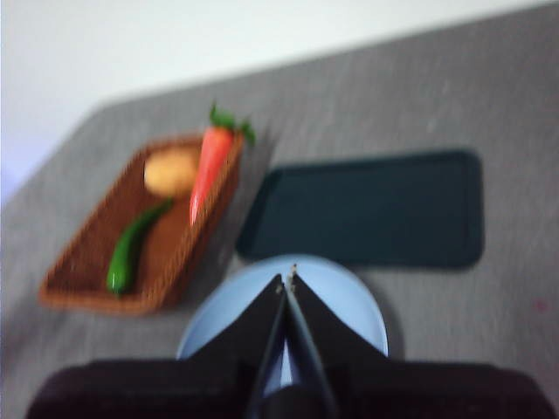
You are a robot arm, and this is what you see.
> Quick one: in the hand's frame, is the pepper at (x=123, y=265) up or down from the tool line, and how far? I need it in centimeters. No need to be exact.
down by 17 centimeters
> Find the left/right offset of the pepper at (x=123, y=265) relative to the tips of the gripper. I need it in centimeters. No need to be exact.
left by 20 centimeters
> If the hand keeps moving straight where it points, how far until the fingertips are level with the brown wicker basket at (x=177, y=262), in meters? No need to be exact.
0.25 meters
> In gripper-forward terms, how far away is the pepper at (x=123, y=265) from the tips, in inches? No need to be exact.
12 inches
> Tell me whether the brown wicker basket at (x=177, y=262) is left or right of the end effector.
left
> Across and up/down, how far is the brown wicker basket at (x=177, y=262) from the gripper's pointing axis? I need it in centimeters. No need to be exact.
left by 11 centimeters; down by 13 centimeters
